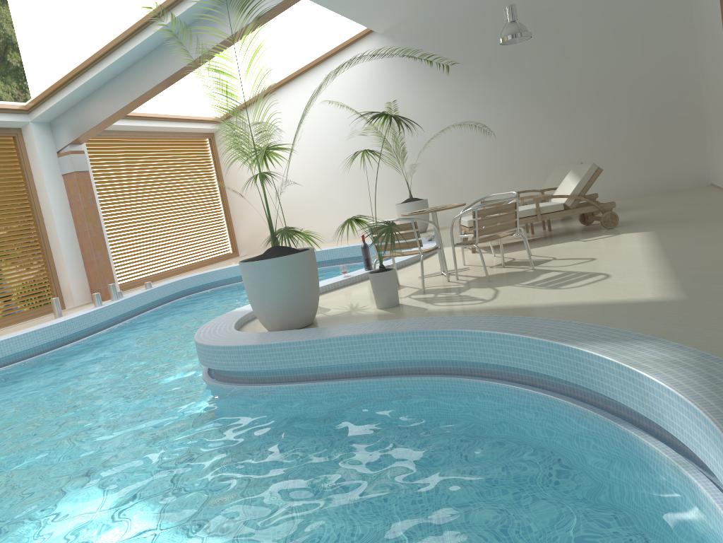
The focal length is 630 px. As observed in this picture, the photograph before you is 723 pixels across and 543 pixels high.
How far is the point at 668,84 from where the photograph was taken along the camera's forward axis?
1131 cm

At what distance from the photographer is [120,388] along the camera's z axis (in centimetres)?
548

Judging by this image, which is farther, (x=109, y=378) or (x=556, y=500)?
(x=109, y=378)

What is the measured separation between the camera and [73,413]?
16.2 ft

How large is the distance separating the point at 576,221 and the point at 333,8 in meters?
5.40

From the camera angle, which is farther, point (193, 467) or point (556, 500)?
point (193, 467)

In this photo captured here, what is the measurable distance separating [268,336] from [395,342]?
111 centimetres

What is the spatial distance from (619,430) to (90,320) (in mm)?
7651

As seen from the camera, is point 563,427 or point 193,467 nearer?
point 563,427

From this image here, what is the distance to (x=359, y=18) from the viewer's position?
11610mm

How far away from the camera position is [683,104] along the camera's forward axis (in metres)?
11.3

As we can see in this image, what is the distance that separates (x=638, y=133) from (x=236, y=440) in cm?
1049

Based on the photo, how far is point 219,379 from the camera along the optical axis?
5174 mm

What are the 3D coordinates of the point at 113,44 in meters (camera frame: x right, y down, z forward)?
(-3.56, -3.25, 8.98)

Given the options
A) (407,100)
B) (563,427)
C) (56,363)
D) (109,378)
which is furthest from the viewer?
(407,100)

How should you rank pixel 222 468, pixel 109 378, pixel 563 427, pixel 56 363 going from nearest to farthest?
pixel 563 427
pixel 222 468
pixel 109 378
pixel 56 363

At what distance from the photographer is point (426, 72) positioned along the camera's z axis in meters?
12.9

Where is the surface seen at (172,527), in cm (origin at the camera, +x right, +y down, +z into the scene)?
(-84, 114, 280)

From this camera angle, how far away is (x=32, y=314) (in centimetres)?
985

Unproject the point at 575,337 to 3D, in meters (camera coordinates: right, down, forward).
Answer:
(1.15, 0.35, 3.36)

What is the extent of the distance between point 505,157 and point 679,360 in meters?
10.3

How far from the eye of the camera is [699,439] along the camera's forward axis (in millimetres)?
2273

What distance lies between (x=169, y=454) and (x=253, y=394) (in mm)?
970
